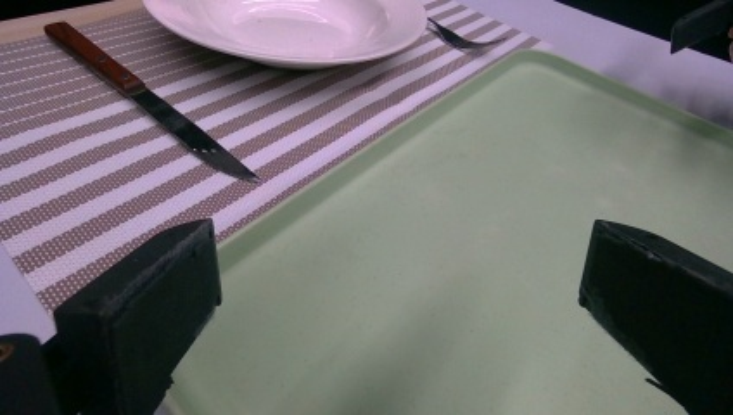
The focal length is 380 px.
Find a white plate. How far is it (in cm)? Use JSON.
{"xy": [289, 33], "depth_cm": 30.2}
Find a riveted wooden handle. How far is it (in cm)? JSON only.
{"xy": [85, 51], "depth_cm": 24.5}
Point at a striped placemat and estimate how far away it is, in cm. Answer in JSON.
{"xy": [102, 184], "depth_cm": 18.7}
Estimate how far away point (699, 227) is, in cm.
22.6
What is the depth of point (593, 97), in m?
0.317
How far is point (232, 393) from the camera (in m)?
0.132
